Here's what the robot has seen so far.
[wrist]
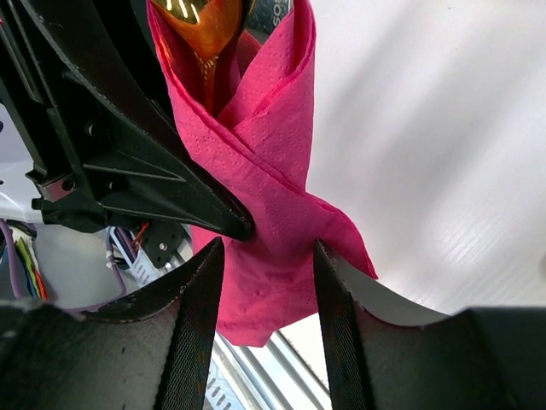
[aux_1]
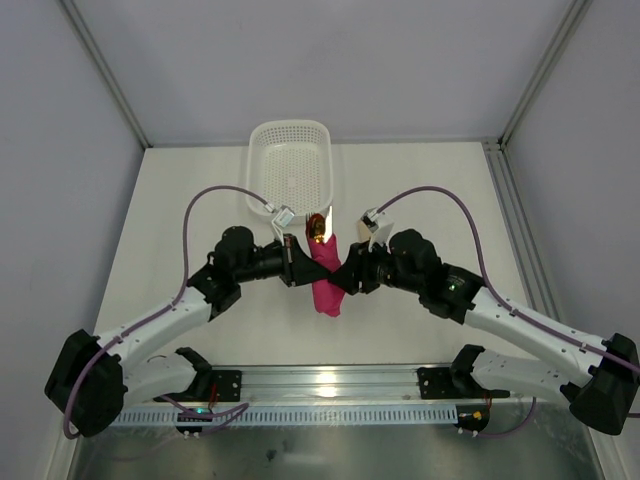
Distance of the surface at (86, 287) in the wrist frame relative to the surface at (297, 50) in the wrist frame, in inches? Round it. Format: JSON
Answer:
{"estimate_in": 24}
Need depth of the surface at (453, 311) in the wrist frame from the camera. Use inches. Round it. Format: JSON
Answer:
{"estimate_in": 11}
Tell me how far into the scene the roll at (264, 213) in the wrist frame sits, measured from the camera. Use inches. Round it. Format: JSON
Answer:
{"estimate_in": 5}
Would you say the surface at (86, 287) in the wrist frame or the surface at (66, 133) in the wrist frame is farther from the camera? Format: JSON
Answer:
{"estimate": "surface at (86, 287) in the wrist frame"}
